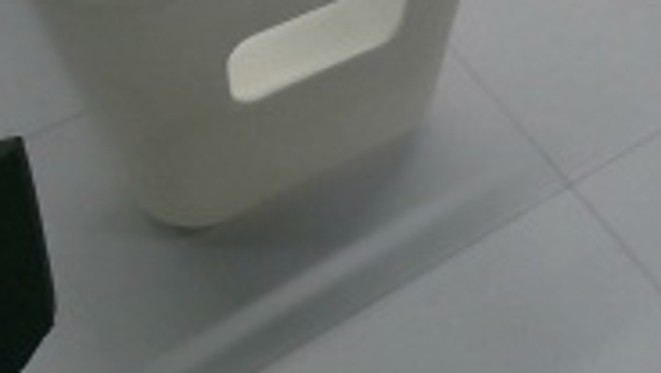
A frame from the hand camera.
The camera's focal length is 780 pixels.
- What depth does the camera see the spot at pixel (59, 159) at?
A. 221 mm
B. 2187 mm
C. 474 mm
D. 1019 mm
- A
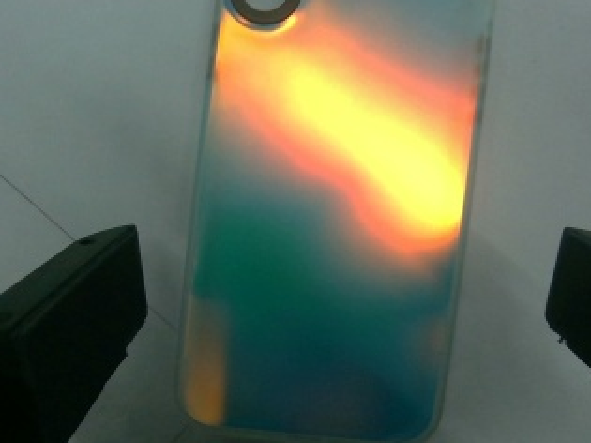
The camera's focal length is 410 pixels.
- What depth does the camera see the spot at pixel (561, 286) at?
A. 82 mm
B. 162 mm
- A
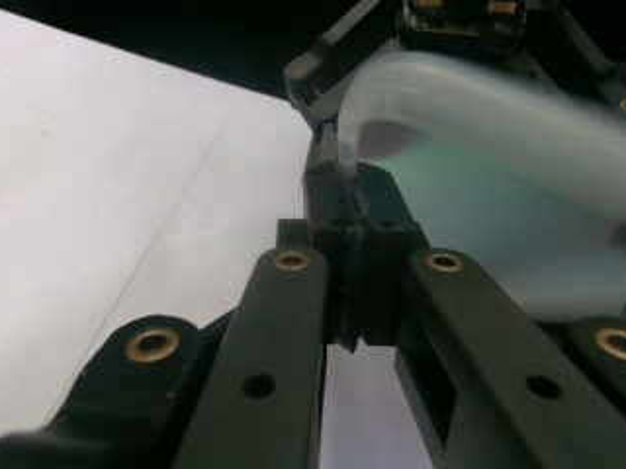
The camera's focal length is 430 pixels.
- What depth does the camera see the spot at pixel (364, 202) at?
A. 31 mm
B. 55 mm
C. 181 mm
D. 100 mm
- D
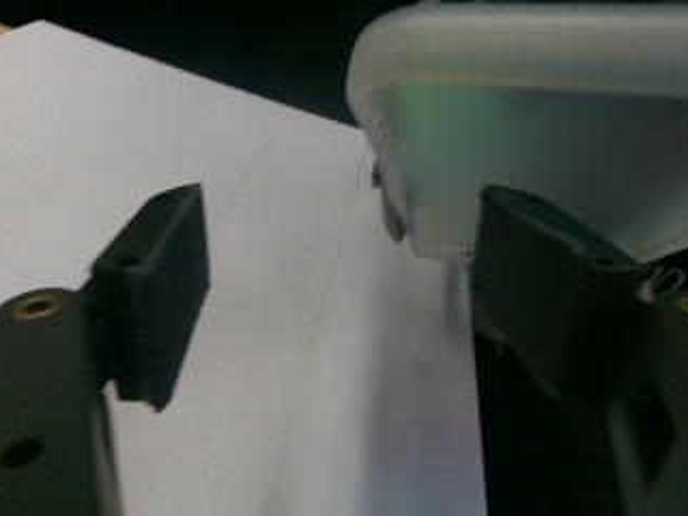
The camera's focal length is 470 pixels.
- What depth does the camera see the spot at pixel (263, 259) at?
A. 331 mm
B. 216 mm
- A
